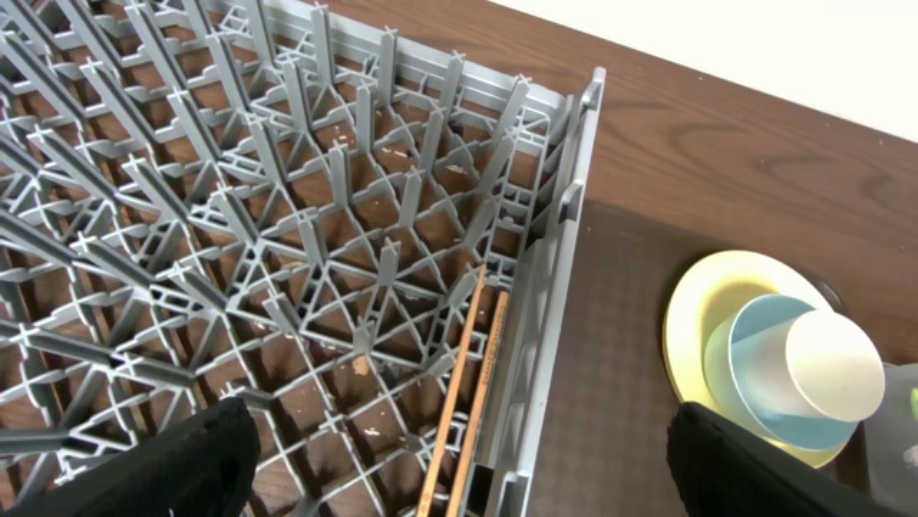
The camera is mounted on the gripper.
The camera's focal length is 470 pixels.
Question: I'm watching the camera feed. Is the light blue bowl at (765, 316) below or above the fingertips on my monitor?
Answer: The light blue bowl at (765, 316) appears above the fingertips in the image.

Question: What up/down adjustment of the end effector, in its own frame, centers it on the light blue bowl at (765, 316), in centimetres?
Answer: You'd move 13.1 cm down.

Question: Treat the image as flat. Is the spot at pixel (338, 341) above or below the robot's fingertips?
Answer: The spot at pixel (338, 341) appears above the robot's fingertips in the image.

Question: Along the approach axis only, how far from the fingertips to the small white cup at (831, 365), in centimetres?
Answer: Approximately 18.0 cm.

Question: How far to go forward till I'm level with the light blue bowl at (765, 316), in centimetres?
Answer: It's 24.1 cm.

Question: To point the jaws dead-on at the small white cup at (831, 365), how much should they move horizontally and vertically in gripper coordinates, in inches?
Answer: Go 9.9 in right and 5.1 in down.

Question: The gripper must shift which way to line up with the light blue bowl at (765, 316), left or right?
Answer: Hmm, right.

